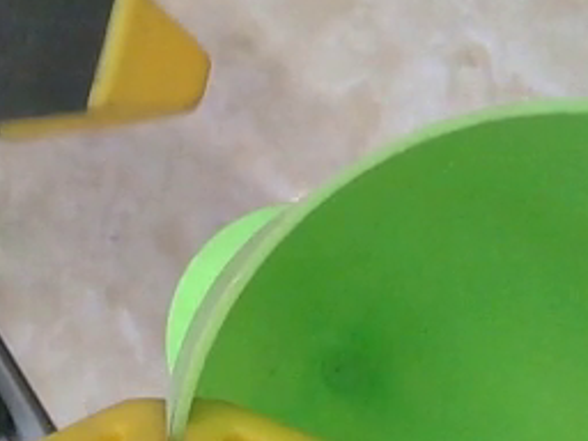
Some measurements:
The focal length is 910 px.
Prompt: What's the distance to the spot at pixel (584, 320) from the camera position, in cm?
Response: Around 13.7 centimetres.

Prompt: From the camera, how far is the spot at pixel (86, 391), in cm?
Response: Roughly 43.4 centimetres from the viewpoint.

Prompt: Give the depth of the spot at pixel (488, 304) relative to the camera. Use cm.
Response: The spot at pixel (488, 304) sits about 14.3 centimetres away.

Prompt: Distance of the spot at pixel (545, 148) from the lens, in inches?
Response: Around 4.3 inches.

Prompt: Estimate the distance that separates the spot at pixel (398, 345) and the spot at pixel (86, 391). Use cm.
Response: approx 31.2 centimetres

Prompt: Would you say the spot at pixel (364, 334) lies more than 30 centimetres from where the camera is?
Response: no

